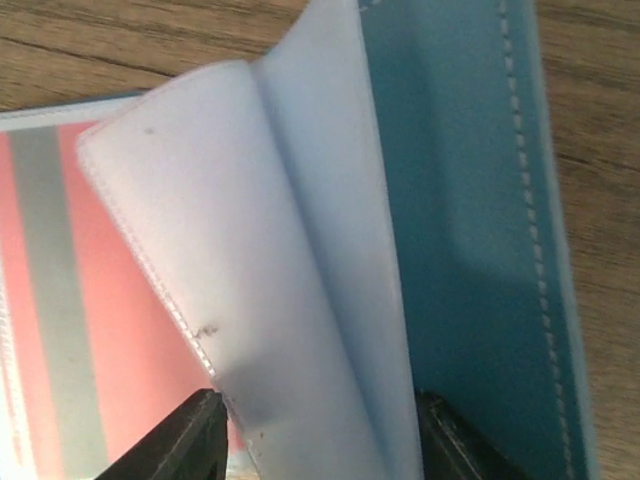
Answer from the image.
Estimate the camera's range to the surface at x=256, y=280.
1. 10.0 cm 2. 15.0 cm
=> 1
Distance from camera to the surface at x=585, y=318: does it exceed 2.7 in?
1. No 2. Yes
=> 2
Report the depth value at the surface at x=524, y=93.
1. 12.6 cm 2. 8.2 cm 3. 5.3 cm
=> 2
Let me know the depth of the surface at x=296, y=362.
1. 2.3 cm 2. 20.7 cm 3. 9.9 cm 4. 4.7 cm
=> 3
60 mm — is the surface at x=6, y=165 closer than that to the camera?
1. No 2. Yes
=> 1
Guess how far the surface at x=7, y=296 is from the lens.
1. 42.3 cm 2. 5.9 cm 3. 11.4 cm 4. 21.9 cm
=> 3
